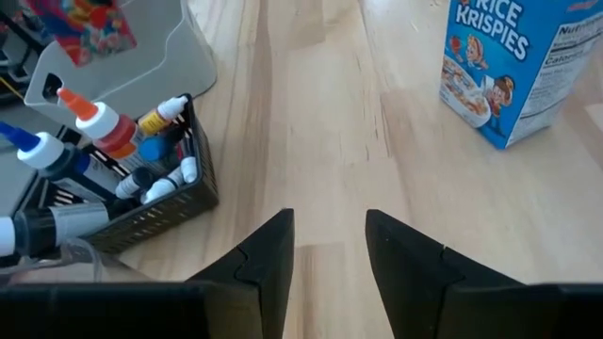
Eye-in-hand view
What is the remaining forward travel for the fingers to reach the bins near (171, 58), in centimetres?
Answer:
25.6 centimetres
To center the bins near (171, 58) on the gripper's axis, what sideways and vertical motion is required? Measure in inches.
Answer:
Left 6.1 inches, then up 2.3 inches
